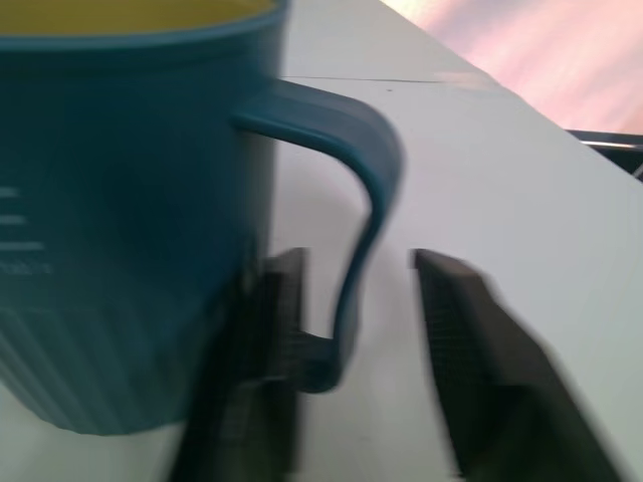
From this vantage point, how far off is the surface at (34, 458), in inches? A rough figure will do. Digits only.
Answer: 4
Depth reading at the surface at (164, 340), in inches? A rough figure will do. Digits only.
Answer: 3
Give me the depth of the surface at (42, 384). [inches] A rough figure will do. Digits only.
Answer: 4
Which one's further back, the surface at (546, 133) or the surface at (444, 421)?
Answer: surface at (546, 133)
How far into the scene is the surface at (62, 441), counting from the camera, in inches? A rough figure will do. Digits only.
Answer: 4
what is distance of the surface at (88, 417) to the camera
[inches] A rough figure will do. Digits only.
Answer: 4
Estimate, in the real 3D scene, the distance from the surface at (42, 384) to the surface at (34, 458). [inches] A rough figure will do. Digits only.
Answer: 1
